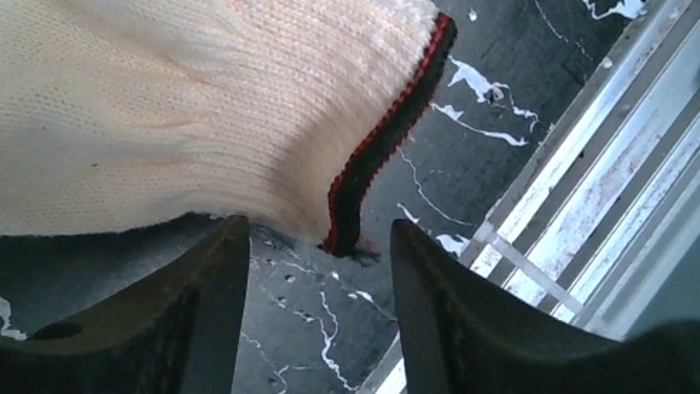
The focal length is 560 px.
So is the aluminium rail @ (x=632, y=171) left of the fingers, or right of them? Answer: Right.
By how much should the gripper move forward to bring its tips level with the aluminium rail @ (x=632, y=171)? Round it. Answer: 2 inches.
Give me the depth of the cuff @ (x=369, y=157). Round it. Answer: 5 inches.
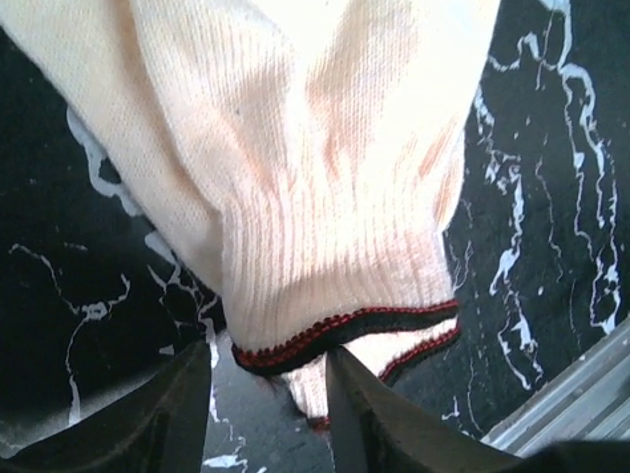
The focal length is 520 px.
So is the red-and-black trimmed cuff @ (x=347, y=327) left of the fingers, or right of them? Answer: Right.
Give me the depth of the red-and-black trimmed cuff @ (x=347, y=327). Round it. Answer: 6 inches.
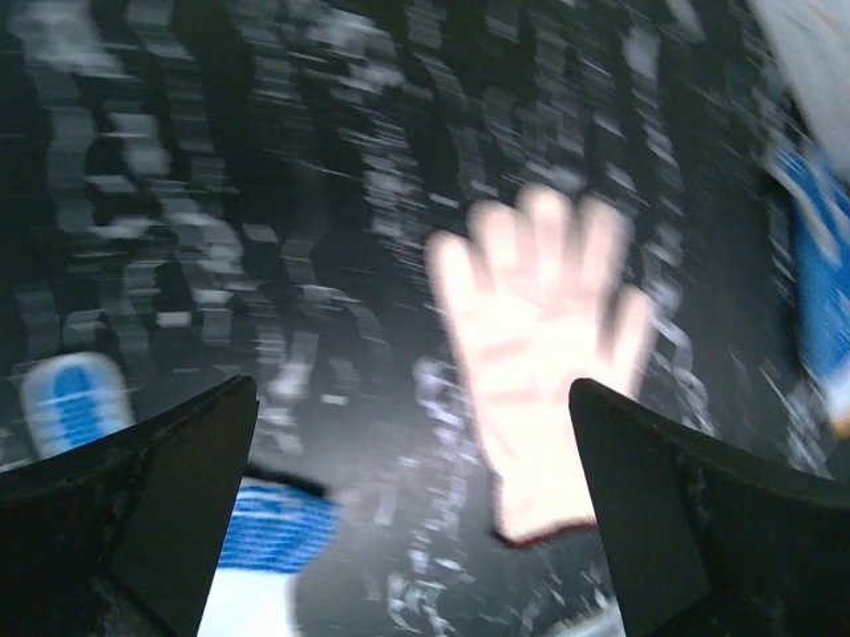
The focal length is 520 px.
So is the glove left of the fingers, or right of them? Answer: Right.
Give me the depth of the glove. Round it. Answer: 12 inches.
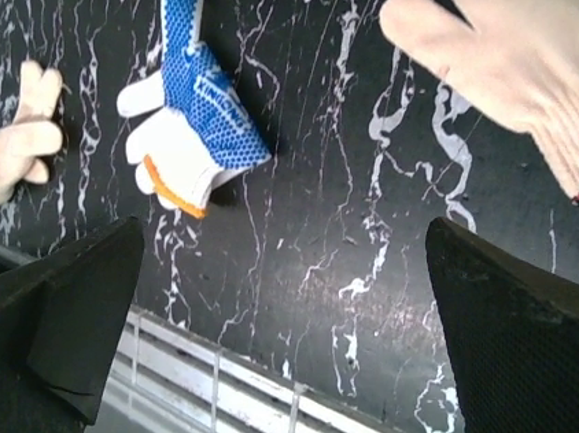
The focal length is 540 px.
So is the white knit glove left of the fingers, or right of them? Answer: Right.
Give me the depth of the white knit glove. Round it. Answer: 10 inches.
